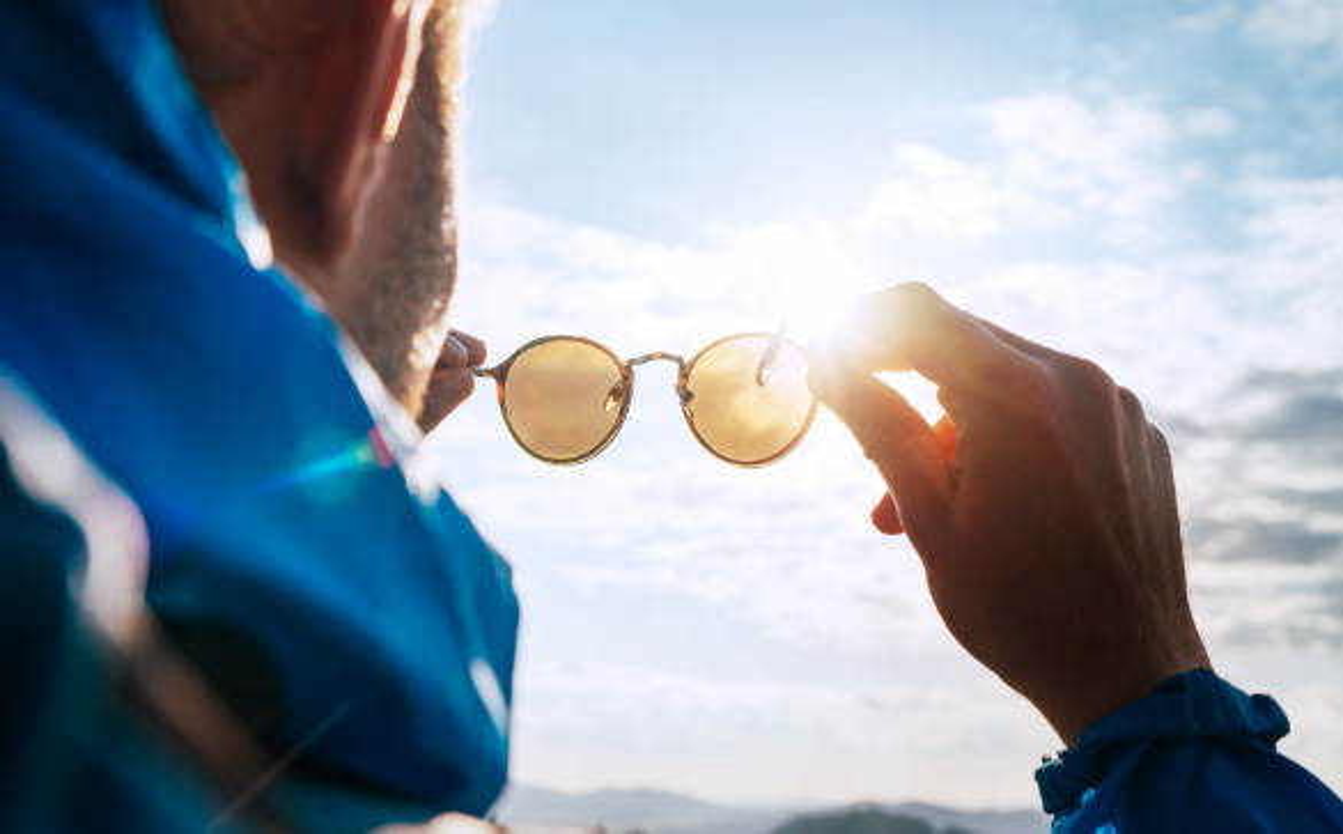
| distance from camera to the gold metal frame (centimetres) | 63 |
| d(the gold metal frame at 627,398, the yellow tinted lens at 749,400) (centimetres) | 8 |
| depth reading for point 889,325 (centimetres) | 39 |
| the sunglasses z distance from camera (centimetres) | 58 |
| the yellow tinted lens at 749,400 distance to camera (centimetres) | 57 |
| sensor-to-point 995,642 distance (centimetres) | 38 |
